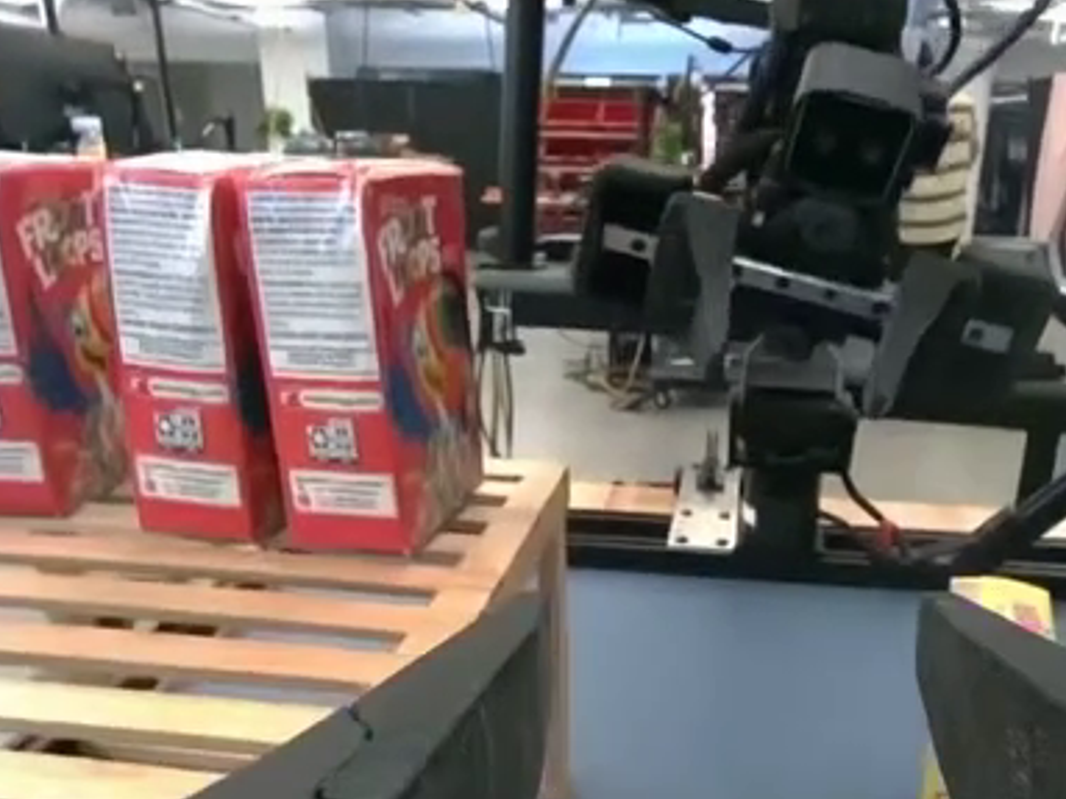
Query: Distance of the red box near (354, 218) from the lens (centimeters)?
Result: 25.8 cm
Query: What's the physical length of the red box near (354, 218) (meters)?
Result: 0.120 m
